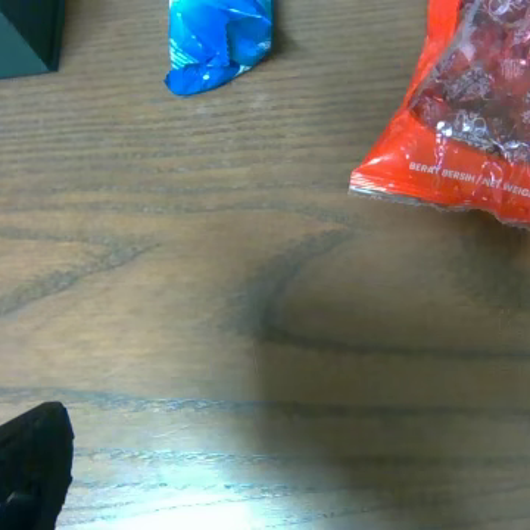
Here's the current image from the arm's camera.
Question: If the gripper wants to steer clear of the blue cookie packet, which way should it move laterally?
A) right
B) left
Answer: A

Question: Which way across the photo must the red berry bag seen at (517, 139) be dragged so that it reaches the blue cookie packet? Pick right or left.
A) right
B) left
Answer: B

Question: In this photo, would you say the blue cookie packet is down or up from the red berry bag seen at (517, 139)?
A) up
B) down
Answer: A

